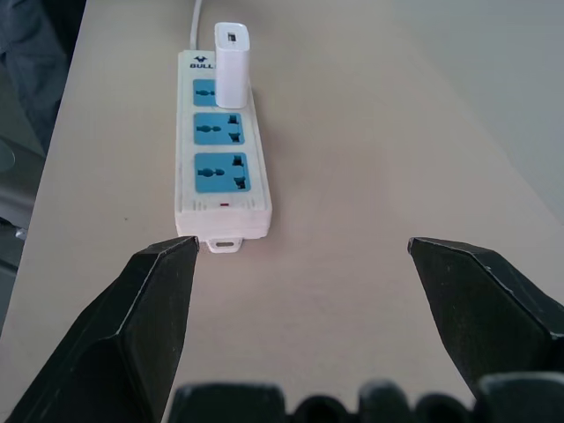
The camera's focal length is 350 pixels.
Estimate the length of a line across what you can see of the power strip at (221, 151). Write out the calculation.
Actual span ≈ 5.6 cm
Endpoints: (176, 151), (262, 151)
Apparent span = 262 - 176 = 86 px
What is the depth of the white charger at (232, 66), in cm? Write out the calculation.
Actual span ≈ 5.7 cm
Endpoints: (232, 23), (232, 107)
Apparent span = 107 - 23 = 84 px
Depth = focal length · actual span / apparent span = 350 · 5.7 / 84 = 23.8 cm
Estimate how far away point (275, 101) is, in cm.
32.7
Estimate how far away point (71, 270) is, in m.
0.208
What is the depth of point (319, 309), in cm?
21.5
